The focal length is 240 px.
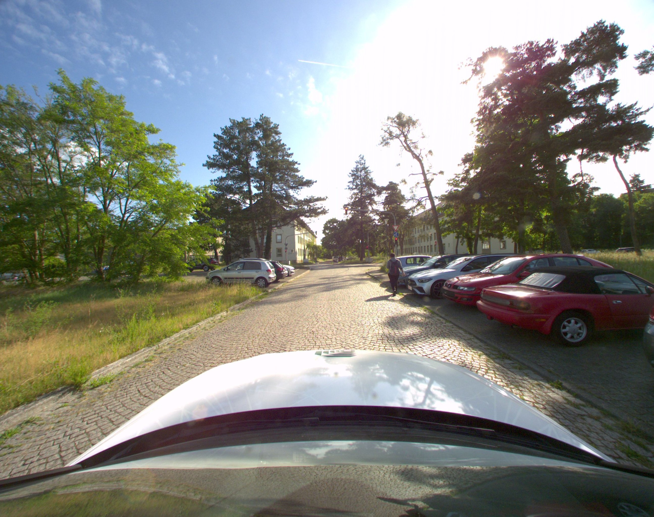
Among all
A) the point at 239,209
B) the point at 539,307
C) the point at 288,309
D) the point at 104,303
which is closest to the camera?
the point at 539,307

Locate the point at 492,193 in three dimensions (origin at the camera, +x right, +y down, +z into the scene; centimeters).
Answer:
(879, -340, 1335)

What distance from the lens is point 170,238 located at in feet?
40.2

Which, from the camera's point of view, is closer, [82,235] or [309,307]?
[309,307]

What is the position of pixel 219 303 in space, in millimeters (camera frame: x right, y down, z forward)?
(-3342, 1367, 7306)

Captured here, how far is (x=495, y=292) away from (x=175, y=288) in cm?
1237

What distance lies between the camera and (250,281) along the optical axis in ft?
43.5

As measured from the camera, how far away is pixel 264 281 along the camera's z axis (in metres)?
13.3

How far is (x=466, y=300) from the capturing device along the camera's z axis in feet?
21.2

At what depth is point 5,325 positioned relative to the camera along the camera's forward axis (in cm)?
581

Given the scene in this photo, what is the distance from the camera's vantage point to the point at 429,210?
100ft

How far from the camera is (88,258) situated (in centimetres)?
1129

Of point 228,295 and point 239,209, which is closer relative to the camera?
point 228,295

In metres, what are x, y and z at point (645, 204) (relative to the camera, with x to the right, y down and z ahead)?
(88.35, -14.58, 68.99)

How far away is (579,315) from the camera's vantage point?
13.0 feet

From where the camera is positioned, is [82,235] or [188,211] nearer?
[188,211]

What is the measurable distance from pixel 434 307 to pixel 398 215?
42985 mm

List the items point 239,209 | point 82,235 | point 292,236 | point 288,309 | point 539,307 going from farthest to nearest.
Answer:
point 292,236 > point 239,209 > point 82,235 > point 288,309 > point 539,307

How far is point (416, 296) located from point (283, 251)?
55.6 metres

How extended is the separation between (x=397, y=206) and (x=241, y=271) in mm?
43316

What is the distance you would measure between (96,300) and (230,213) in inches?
945

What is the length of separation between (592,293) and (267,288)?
12.0 meters

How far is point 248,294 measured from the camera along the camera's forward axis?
1000cm
